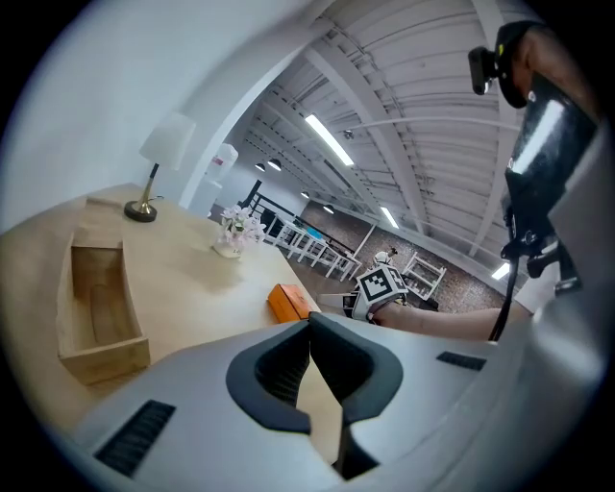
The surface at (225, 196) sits 177.3 inches from the camera.
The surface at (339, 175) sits 164.3 inches from the camera.
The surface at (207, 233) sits 22.9 inches from the camera.
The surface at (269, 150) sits 175.6 inches from the camera.
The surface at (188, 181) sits 31.7 inches from the camera.
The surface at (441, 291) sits 125.6 inches from the camera.
